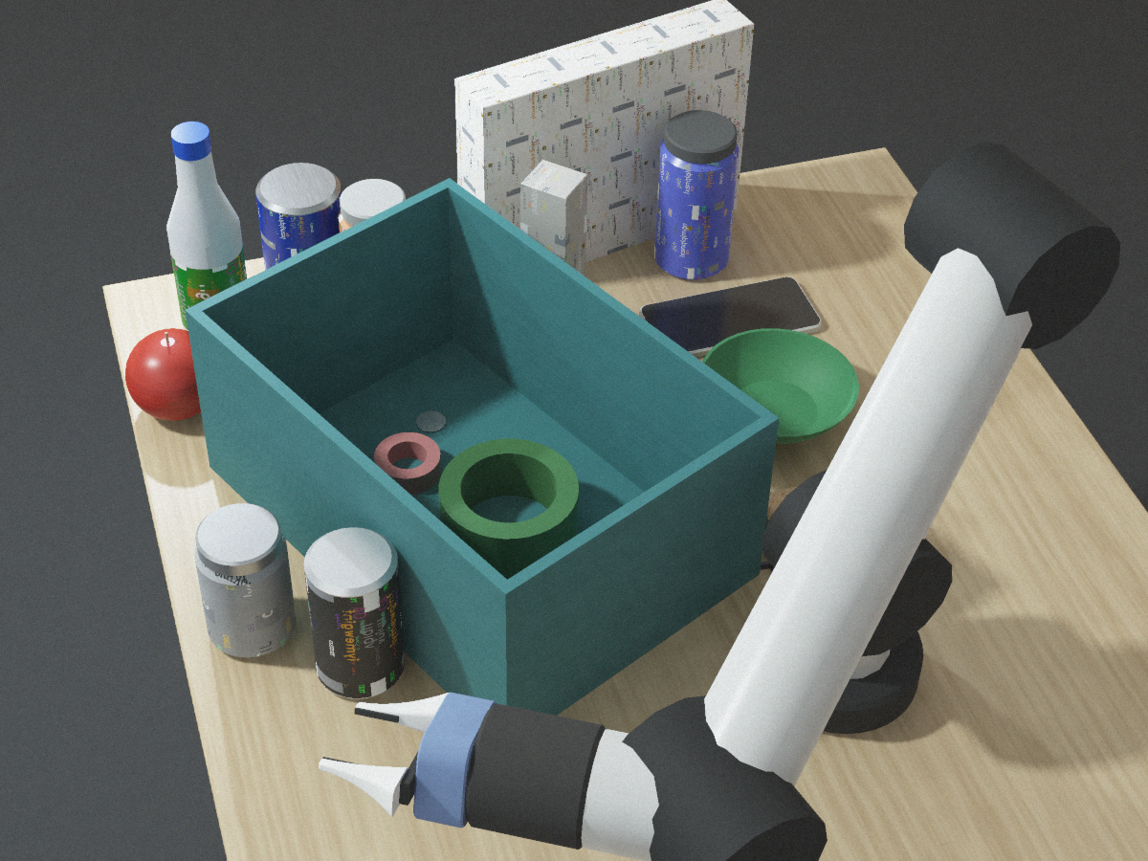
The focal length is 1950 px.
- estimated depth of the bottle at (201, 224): 5.2 ft
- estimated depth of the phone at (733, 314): 5.7 ft
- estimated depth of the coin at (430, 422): 5.4 ft
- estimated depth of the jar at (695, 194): 5.6 ft
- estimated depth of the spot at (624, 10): 10.7 ft
